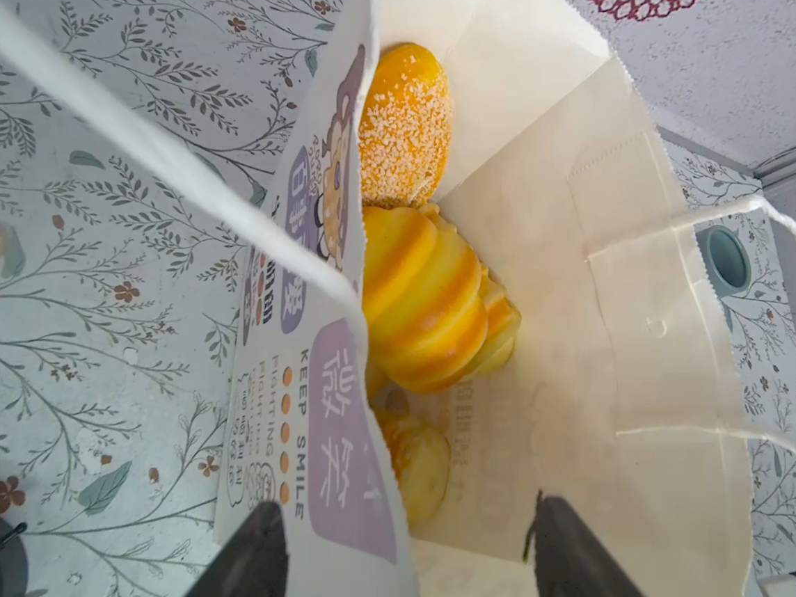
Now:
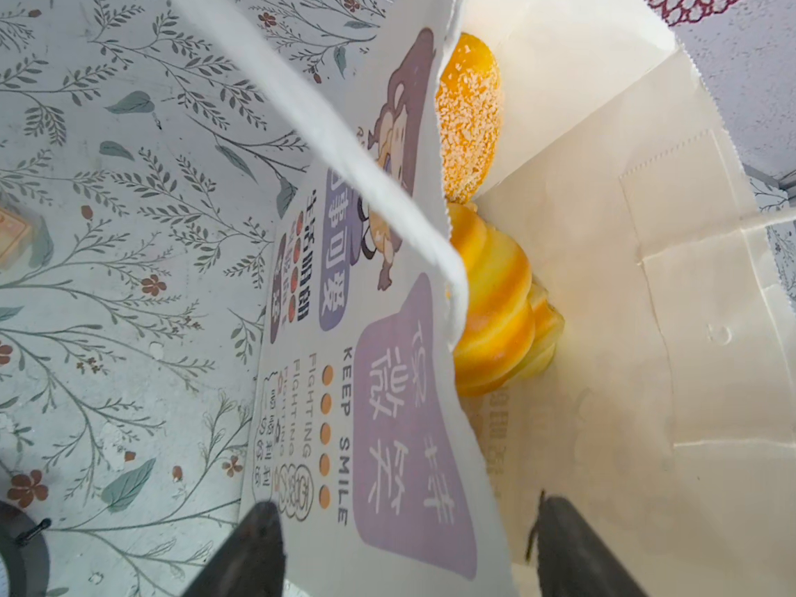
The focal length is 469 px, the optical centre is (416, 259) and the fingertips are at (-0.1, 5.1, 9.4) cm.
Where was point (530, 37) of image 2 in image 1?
[474, 45]
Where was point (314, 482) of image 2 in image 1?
[275, 479]
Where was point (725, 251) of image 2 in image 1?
[658, 248]
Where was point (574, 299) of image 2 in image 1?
[530, 295]
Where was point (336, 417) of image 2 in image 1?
[294, 417]
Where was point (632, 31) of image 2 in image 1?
[569, 39]
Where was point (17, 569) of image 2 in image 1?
out of view
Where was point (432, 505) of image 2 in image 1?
[369, 497]
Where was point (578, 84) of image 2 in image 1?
[524, 89]
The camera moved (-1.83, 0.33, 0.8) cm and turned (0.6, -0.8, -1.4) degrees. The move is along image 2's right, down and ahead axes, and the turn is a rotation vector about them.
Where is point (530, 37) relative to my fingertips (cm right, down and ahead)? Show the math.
In image 1: (474, 45)
Lens distortion: small
Corrected for the turn = (474, 45) rotated by (-0.6, 0.8, 1.4) degrees = (486, 52)
Parallax in x = 486 - 530 = -44 px
Pixels from centre = 486 - 416 = 70 px
Depth = (focal length * move right - pixels from centre * move ahead) / parallax = (469 * (-1.83) - 70 * 0.8) / (-44) = (-858.27 - 56) / (-44) = -914.27 / (-44) = 20.8 cm
Right of the camera ~ 5.1 cm
Down from the camera ~ -9.3 cm
Offset = (right, down, depth) - fingertips = (5.1, -9.3, 20.8) - (-0.1, 5.1, 9.4) = (5.2, -14.4, 11.4) cm
Is that point where the fingertips would close? no
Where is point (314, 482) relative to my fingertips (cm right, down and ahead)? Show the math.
In image 1: (275, 479)
Lens distortion: small
Corrected for the turn = (275, 479) rotated by (-0.6, 0.8, 1.4) degrees = (276, 481)
Parallax in x = 276 - 314 = -38 px
Pixels from centre = 276 - 416 = -140 px
Depth = (focal length * move right - pixels from centre * move ahead) / parallax = (469 * (-1.83) - (-140) * 0.8) / (-38) = (-858.27 - (-112)) / (-38) = -746.27 / (-38) = 19.6 cm
Right of the camera ~ -4.3 cm
Down from the camera ~ 8.8 cm
Offset = (right, down, depth) - fingertips = (-4.3, 8.8, 19.6) - (-0.1, 5.1, 9.4) = (-4.2, 3.7, 10.2) cm
Is that point where the fingertips would close? no
